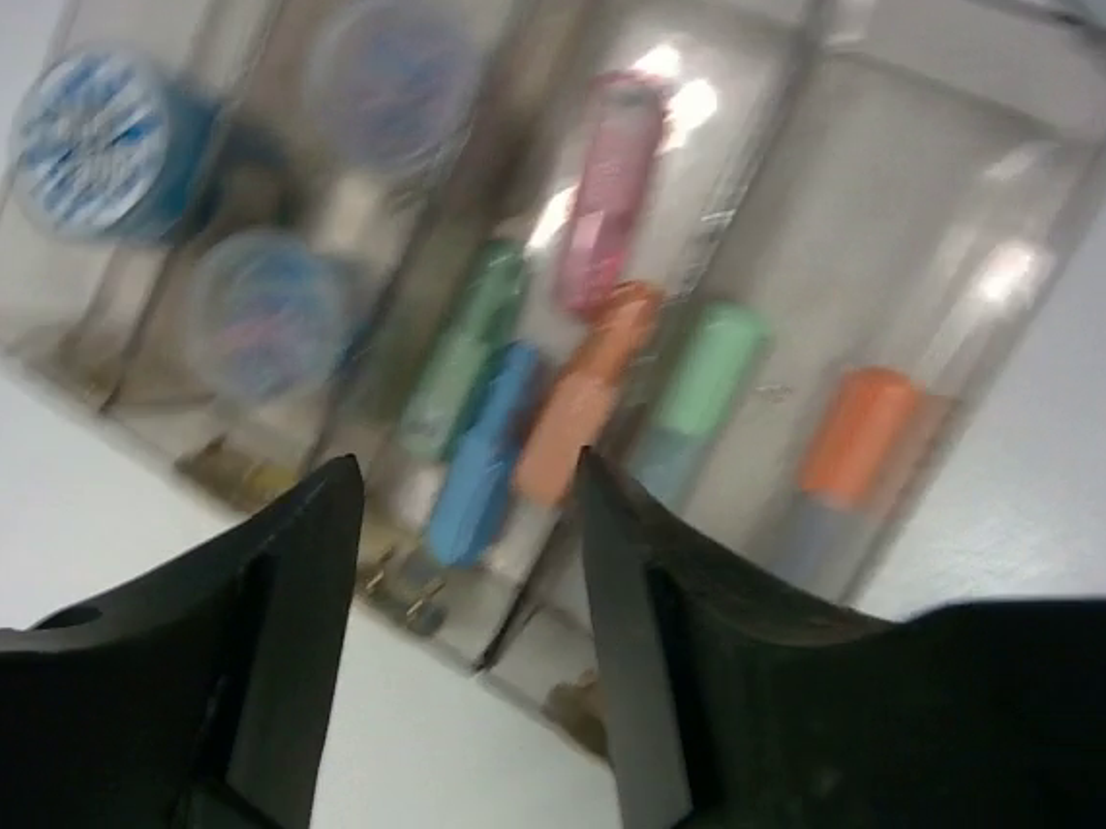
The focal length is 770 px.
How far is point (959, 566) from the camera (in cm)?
24.0
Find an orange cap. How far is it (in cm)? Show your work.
Location: (876, 401)
Edge pixels: (826, 500), (891, 370)
Size in the image = √((891 − 826)² + (500 − 370)²) = 145 px
Physical size ≈ 4.3 cm
Depth = focal length × physical size / size in the image = 770 × 4.3 / 145 = 22.8 cm
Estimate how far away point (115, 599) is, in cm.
8.1
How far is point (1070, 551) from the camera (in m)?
0.231
